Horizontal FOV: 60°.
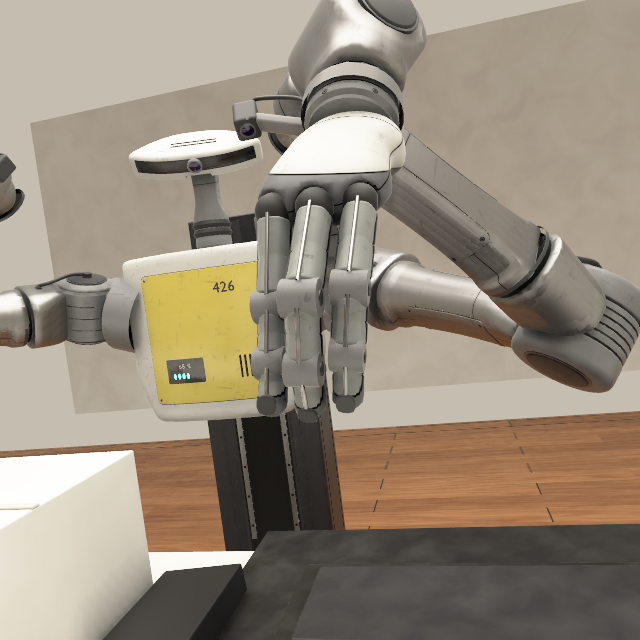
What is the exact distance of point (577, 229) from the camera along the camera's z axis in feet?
15.670

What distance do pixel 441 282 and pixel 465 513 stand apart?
2.028 meters

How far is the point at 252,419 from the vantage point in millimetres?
1082

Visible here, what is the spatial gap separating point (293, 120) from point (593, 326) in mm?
319

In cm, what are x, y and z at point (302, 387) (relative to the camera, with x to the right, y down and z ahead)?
(-0.8, 2.9, 24.0)

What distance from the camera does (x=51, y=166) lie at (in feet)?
19.146

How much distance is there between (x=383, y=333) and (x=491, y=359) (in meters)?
1.009

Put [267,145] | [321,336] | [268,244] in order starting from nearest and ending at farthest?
[321,336], [268,244], [267,145]

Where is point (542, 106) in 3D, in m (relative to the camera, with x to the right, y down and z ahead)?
(1.915, -1.838, 4.749)

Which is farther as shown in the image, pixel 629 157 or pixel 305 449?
pixel 629 157

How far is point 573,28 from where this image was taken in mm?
4644

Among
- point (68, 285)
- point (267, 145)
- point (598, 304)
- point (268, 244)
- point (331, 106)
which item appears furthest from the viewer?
point (267, 145)

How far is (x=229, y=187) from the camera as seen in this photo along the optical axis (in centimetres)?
542.8

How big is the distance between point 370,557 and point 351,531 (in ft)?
0.235

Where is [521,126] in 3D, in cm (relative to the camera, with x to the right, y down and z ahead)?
(175.3, -168.3, 480.0)

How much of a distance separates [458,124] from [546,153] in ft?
2.619

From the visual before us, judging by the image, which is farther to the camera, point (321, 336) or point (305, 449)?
point (305, 449)

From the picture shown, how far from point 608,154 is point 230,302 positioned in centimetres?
480.0

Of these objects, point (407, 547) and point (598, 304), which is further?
point (407, 547)

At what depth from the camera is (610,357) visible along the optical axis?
1.628 ft

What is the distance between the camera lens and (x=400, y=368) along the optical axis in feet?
17.125

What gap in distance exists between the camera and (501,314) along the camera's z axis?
1.914 feet

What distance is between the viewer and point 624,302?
50.0 cm
